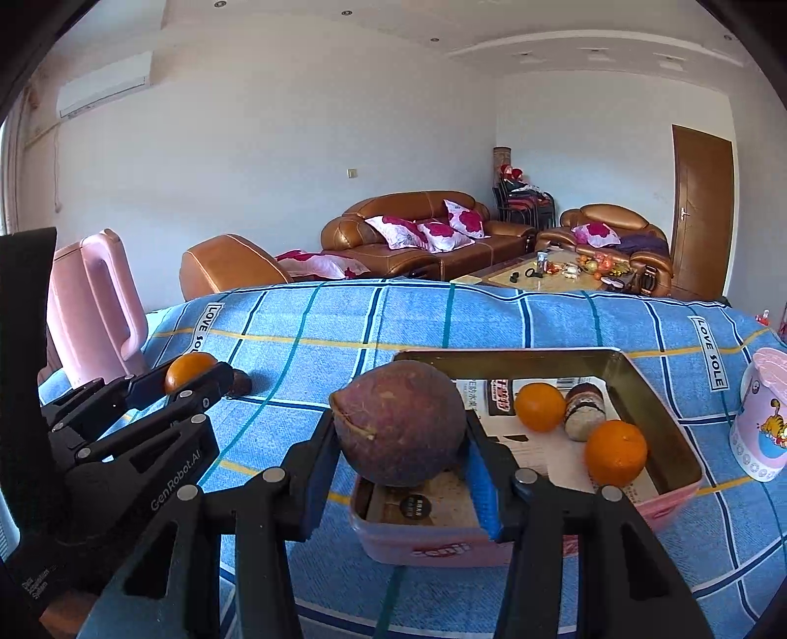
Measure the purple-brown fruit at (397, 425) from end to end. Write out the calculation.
Physical span ≈ 4.4 cm
Edges: (344, 452), (460, 394)
Apparent span = √((460 − 344)² + (452 − 394)²) = 130 px
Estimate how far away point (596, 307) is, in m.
0.265
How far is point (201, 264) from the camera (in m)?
0.993
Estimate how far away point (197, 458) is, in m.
0.089
